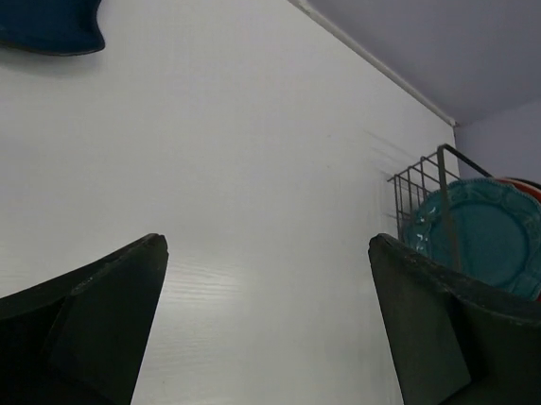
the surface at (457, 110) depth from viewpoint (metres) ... 0.856
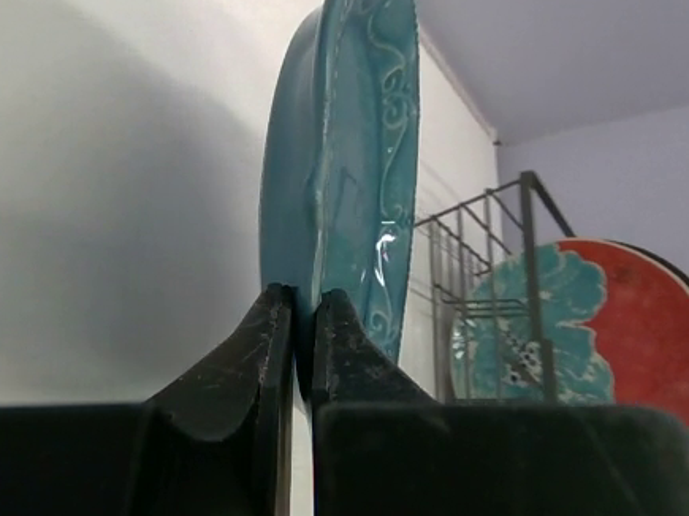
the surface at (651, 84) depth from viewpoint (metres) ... 0.782
